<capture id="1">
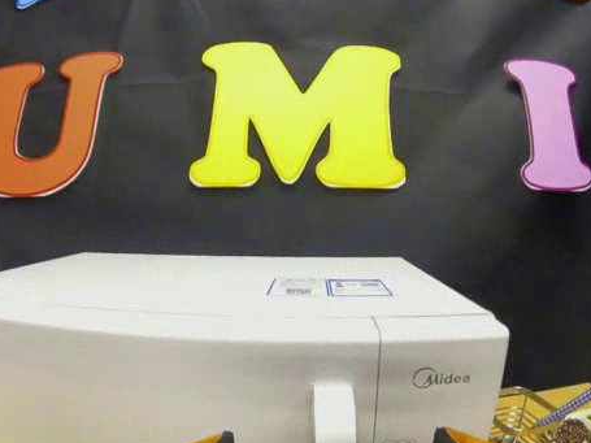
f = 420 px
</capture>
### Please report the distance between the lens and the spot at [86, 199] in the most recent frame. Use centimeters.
62.1

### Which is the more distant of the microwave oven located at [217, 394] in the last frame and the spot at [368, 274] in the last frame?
spot at [368, 274] in the last frame

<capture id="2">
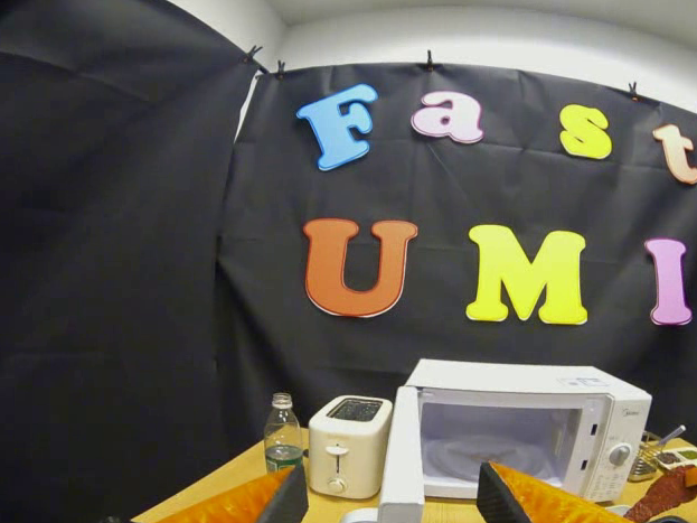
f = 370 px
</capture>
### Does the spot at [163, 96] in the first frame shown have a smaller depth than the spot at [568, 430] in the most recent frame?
No.

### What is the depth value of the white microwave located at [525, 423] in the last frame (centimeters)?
49.3

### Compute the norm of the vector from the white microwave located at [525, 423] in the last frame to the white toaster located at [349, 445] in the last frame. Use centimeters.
30.4

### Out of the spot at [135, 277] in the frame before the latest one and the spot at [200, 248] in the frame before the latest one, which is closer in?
spot at [135, 277] in the frame before the latest one

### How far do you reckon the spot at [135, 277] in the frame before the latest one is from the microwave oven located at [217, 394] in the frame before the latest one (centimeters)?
17.0

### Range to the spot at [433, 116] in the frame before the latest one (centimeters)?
65.8

